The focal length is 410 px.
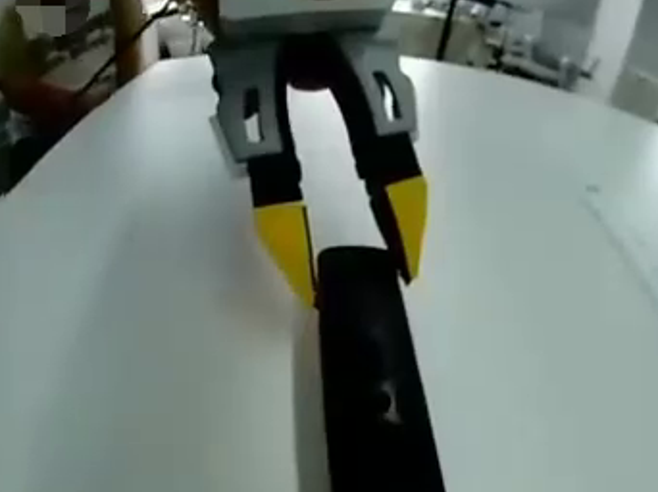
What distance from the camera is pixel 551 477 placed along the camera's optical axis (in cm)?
13.8

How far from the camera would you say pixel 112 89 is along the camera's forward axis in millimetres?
973

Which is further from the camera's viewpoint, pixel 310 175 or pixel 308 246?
pixel 310 175

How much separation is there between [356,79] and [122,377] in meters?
0.18

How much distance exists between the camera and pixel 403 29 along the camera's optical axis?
1856mm

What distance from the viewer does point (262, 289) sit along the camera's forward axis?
8.88 inches

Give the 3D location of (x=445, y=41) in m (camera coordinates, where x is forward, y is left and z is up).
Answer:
(1.698, -0.497, 0.994)

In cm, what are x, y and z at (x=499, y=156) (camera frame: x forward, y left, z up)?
(38.4, -16.9, 9.7)

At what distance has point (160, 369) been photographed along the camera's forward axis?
18.2cm

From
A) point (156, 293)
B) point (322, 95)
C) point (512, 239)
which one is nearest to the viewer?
point (156, 293)

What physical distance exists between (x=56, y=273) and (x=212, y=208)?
0.12 m

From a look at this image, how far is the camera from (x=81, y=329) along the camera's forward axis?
0.20 metres

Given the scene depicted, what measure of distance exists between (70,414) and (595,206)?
43.7 centimetres

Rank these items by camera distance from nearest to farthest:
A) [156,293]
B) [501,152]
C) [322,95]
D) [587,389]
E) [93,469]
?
1. [93,469]
2. [587,389]
3. [156,293]
4. [501,152]
5. [322,95]

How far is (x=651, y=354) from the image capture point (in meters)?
0.19

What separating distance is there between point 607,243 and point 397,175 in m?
0.22

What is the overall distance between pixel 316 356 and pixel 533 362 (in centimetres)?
11.5

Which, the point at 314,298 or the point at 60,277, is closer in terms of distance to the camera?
the point at 314,298

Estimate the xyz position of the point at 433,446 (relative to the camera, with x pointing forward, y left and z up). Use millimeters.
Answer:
(112, -32, -62)

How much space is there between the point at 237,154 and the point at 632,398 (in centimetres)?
23.9

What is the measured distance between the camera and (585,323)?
0.21m

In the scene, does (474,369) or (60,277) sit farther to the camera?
(60,277)

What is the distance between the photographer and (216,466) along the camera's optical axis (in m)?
0.15
